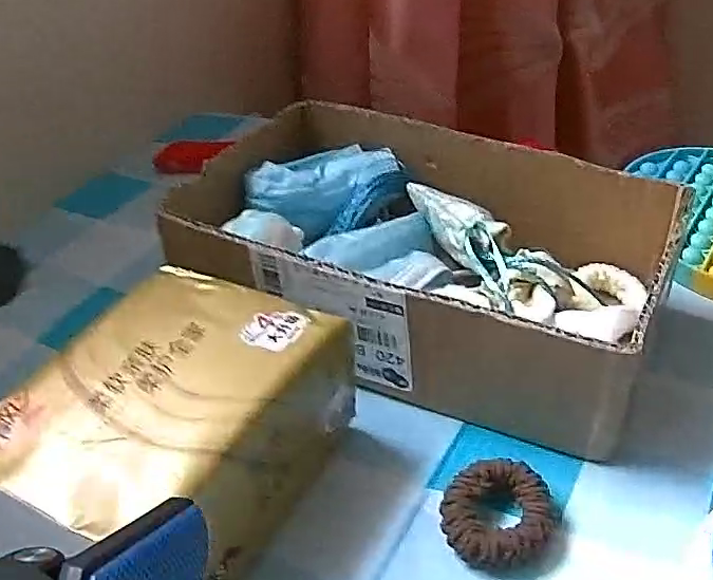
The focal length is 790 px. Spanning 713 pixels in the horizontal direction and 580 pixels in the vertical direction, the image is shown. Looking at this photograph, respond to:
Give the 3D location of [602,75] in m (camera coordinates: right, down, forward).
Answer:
(0.284, -0.257, 0.872)

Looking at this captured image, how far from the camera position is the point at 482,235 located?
365mm

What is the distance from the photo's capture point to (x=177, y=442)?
247mm

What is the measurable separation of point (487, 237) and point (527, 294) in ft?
0.106

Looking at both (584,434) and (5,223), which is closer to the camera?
(584,434)

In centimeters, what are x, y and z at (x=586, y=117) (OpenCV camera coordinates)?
(24.4, -18.8, 80.9)

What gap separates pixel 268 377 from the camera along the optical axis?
27.2cm

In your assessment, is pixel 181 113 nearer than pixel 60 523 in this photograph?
No

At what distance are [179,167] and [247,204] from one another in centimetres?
16.3

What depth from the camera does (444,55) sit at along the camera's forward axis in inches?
24.06

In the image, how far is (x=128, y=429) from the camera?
0.252m

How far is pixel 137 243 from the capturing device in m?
0.475

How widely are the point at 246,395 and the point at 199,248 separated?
113 millimetres

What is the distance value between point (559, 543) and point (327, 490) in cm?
9.3

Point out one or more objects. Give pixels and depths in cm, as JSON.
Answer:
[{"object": "gold tissue pack", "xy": [163, 396], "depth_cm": 26.4}, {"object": "cardboard box", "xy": [490, 343], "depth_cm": 30.2}, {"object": "brown hair scrunchie", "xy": [500, 511], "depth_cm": 29.2}]

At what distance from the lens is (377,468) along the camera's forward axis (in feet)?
1.040

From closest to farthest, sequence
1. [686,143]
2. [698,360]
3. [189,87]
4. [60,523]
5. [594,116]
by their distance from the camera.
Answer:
[60,523] < [698,360] < [189,87] < [594,116] < [686,143]

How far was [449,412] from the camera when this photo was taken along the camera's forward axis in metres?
0.336
